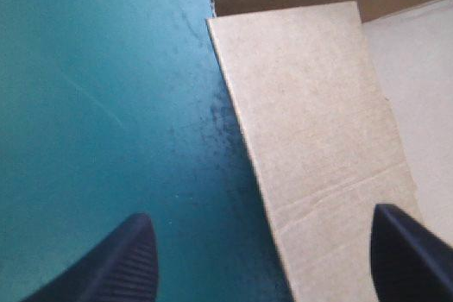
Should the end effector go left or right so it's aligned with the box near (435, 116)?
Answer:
Right.
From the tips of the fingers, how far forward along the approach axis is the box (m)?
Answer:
0.185 m.
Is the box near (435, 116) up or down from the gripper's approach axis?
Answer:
Down.
